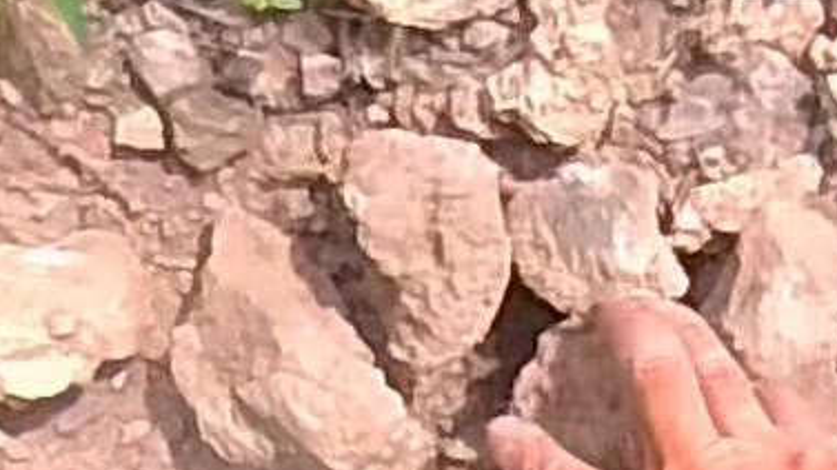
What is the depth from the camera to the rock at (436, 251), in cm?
48.3
